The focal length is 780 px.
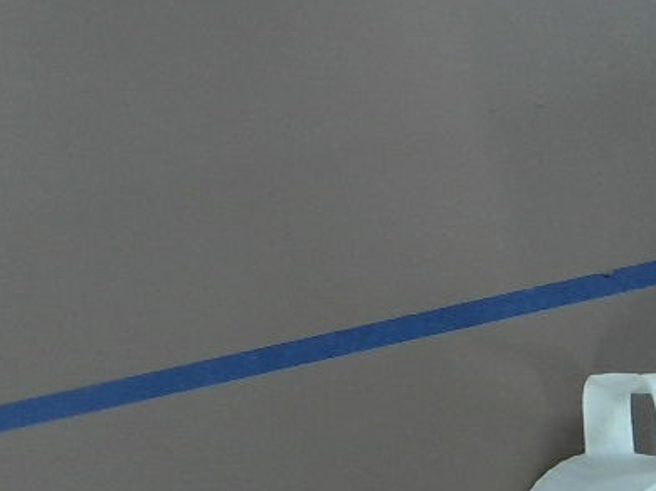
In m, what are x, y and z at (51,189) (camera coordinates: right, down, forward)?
(-0.110, -0.023, 0.322)

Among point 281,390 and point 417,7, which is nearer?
point 281,390

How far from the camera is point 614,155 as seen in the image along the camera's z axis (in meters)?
0.322

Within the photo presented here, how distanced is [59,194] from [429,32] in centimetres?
16.7

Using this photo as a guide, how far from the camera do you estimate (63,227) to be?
12.57 inches

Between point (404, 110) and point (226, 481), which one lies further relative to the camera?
point (404, 110)

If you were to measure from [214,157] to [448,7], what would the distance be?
0.392ft

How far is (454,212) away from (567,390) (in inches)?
3.32

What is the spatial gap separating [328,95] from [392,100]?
0.088 ft

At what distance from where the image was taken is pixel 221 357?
0.310 m

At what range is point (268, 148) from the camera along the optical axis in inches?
12.77

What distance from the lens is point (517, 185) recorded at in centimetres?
32.0

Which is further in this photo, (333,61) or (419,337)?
(333,61)

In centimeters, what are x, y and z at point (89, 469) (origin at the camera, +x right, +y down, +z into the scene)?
(-8.9, 8.4, 30.3)

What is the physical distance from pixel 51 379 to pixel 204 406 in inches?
2.32

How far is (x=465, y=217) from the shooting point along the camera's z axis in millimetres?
318

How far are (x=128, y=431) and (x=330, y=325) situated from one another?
86 mm

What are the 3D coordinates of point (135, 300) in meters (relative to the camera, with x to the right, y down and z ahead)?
(-0.075, 0.021, 0.314)

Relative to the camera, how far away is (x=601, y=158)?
322mm

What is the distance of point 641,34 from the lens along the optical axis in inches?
13.06

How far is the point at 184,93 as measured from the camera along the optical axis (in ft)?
1.079
